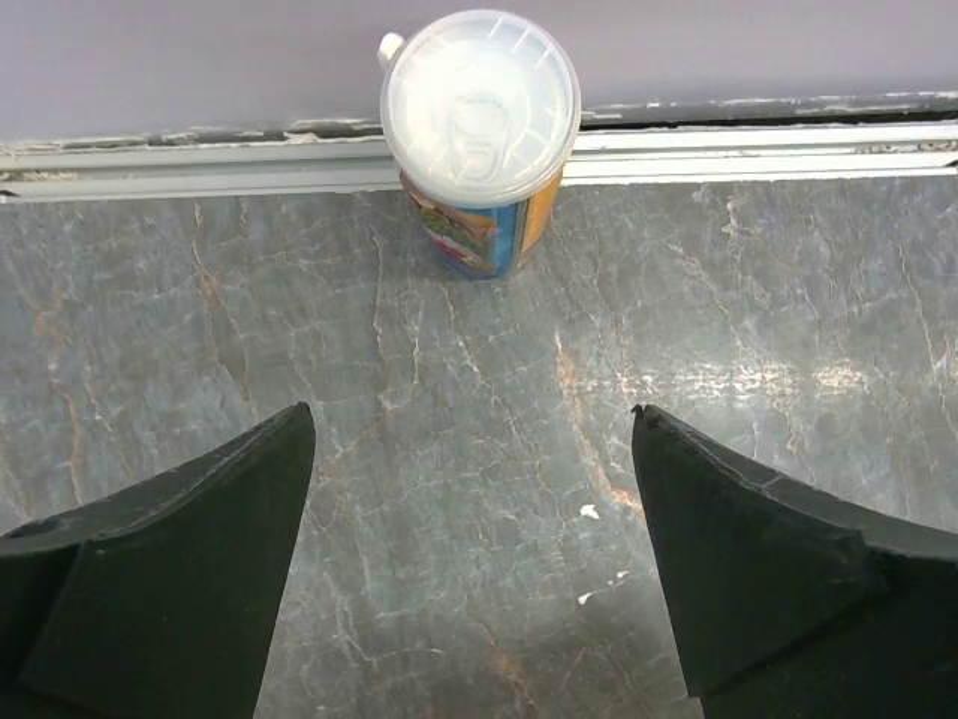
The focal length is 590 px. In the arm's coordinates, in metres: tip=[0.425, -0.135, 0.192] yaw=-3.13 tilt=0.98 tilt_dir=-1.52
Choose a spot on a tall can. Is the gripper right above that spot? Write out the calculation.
Tall can: at (481, 101)
Where the gripper would land: (494, 421)
Error right in the picture ≈ 0.001 m
Error up in the picture ≈ 0.106 m
Picture right, in the arm's axes = (cos(yaw), sin(yaw)) = (cos(-3.13), sin(-3.13)) = (-1.000, -0.012)
Picture up, in the arm's axes = (-sin(yaw), cos(yaw)) = (0.012, -1.000)
Move = error right × picture right + error up × picture up = 0.001 × (-1.000, -0.012) + 0.106 × (0.012, -1.000) = (0.000, -0.106) m
Target = tip + move = (0.425, -0.135) + (0.000, -0.106) = (0.425, -0.241) m
Distance to move = √(0.000² + (-0.106)²) = 0.106 m
Lined up (within 0.02 m)? 0.106 ≥ 0.02, so no
